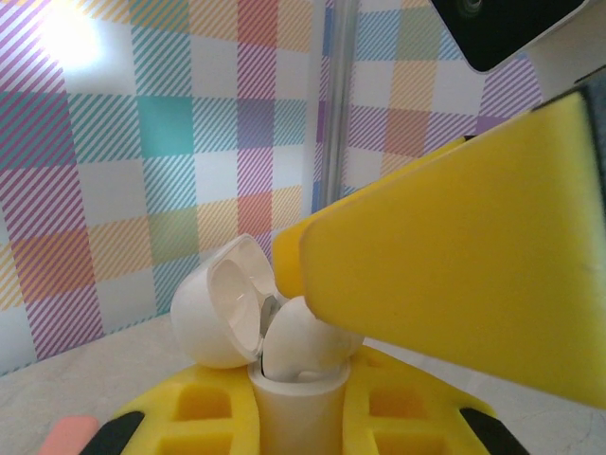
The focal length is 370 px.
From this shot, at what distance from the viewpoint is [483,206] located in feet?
0.134

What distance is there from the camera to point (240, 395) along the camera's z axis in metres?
0.064

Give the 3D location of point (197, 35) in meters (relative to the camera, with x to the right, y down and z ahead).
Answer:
(-0.152, -0.292, 0.558)

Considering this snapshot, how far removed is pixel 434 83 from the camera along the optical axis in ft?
2.209

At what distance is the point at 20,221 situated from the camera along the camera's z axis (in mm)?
457

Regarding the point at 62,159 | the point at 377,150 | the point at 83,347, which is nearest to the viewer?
the point at 62,159

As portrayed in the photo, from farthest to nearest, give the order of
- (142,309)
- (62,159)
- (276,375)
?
(142,309)
(62,159)
(276,375)

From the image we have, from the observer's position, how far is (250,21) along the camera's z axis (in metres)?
0.616

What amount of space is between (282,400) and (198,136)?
59.2cm

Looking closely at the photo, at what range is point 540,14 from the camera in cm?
9.4

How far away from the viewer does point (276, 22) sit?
2.150 ft

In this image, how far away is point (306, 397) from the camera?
2.52 inches

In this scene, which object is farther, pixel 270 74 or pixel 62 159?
pixel 270 74

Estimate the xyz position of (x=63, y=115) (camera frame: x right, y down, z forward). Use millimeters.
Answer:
(-294, -143, 462)

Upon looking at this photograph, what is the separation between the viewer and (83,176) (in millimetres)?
497

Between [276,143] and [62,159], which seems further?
[276,143]

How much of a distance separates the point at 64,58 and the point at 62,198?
17.4 centimetres

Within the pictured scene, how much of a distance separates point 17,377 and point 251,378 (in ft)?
1.802

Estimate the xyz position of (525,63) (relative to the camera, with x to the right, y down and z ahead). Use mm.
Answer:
(354, -255, 571)

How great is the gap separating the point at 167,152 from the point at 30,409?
373mm

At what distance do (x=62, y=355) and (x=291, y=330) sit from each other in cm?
56.7

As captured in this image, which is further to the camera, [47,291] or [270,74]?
[270,74]

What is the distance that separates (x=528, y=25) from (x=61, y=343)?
2.059 ft
